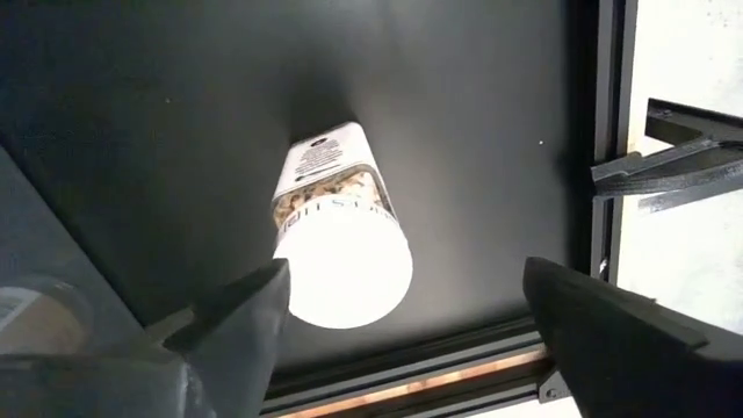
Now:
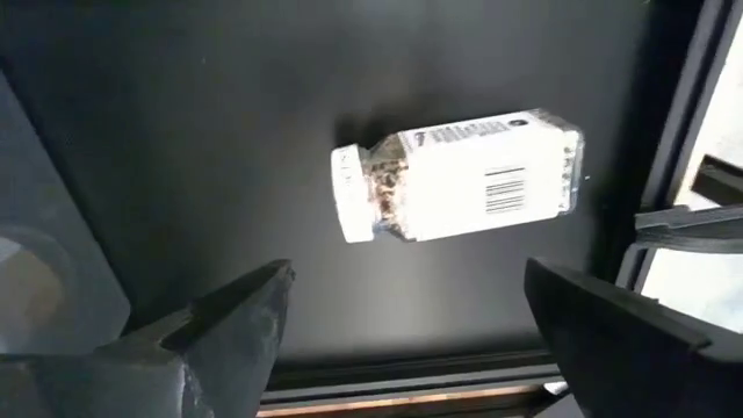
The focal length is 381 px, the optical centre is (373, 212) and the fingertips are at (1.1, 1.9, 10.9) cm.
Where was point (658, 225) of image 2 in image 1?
[615, 174]
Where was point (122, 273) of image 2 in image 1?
[134, 304]
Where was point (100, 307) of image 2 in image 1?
[114, 331]
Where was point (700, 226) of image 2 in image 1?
[654, 169]
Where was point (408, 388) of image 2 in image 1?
[419, 371]
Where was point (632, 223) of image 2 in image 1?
[590, 176]
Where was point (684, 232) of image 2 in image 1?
[640, 176]
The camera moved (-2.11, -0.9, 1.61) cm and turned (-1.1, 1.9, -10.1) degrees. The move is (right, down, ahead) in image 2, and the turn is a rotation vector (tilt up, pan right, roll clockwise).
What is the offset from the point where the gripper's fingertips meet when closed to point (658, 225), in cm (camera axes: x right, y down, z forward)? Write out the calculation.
Same point in image 1: (615, 174)
Lens distortion: small
Without the rotation = (615, 174) rotated by (1.1, -1.9, 10.1) degrees = (601, 209)
Shift in x = 601 - 658 = -57 px
Pixels from centre = 601 - 373 = 228 px
Depth = (focal length · move right - pixels from centre · move ahead) / shift = (381 · (-2.11) - 228 · 1.61) / (-57) = (-803.91 - 367.08) / (-57) = -1170.99 / (-57) = 20.5 cm
Right of the camera ≈ 15.6 cm
Down from the camera ≈ 0.7 cm
Offset = (right, down, depth) - fingertips = (15.6, 0.7, 20.5) - (1.1, 1.9, 10.9) = (14.5, -1.2, 9.6) cm
Between the fingers? no
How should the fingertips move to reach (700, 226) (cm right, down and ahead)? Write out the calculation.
Same point in image 1: (654, 169)
Lens distortion: small
Without the rotation = (654, 169) rotated by (1.1, -1.9, 10.1) degrees = (639, 210)
Shift in x = 639 - 700 = -61 px
Pixels from centre = 639 - 373 = 266 px
Depth = (focal length · move right - pixels from centre · move ahead) / shift = (381 · (-2.11) - 266 · 1.61) / (-61) = (-803.91 - 428.26) / (-61) = -1232.17 / (-61) = 20.2 cm
Right of the camera ≈ 17.6 cm
Down from the camera ≈ 0.8 cm
Offset = (right, down, depth) - fingertips = (17.6, 0.8, 20.2) - (1.1, 1.9, 10.9) = (16.5, -1.1, 9.3) cm
Between the fingers? no
